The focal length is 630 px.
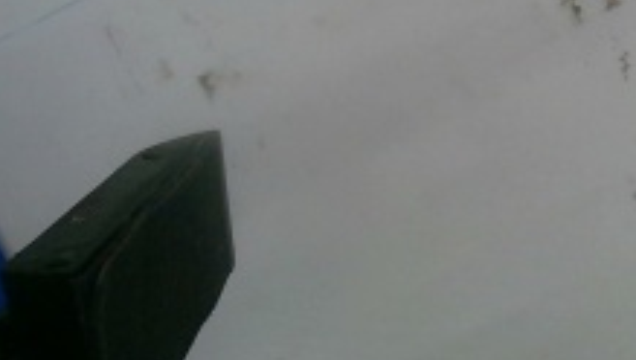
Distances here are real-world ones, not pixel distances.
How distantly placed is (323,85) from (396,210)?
4.6cm

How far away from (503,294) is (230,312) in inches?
3.50

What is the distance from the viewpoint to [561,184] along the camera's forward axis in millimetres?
196

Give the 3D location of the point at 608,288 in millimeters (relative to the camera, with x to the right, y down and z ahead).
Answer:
(96, 36, 200)

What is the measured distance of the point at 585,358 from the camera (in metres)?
0.20

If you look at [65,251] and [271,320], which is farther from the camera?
[271,320]

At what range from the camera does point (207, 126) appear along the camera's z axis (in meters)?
0.21

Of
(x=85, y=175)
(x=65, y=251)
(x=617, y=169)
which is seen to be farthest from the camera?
(x=85, y=175)

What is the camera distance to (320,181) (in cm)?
20.5

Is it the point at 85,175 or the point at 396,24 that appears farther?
the point at 85,175

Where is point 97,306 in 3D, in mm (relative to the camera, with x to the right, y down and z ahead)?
(-21, 12, 68)

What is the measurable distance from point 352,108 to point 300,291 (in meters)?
0.06

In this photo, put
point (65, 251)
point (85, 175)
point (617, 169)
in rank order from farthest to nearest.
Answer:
point (85, 175) > point (617, 169) > point (65, 251)

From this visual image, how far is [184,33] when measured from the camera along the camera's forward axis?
0.663ft

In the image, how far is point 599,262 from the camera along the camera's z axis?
19.8 cm

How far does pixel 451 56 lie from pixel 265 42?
59mm

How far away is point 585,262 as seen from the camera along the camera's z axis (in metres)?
0.20

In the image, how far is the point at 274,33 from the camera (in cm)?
19.9

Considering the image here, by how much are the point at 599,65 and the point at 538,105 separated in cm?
2.4

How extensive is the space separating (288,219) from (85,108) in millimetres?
72

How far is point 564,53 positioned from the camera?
7.43 inches

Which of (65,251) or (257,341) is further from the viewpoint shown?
(257,341)

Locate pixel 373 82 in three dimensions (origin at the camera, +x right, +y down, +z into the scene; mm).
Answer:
(18, -31, 197)
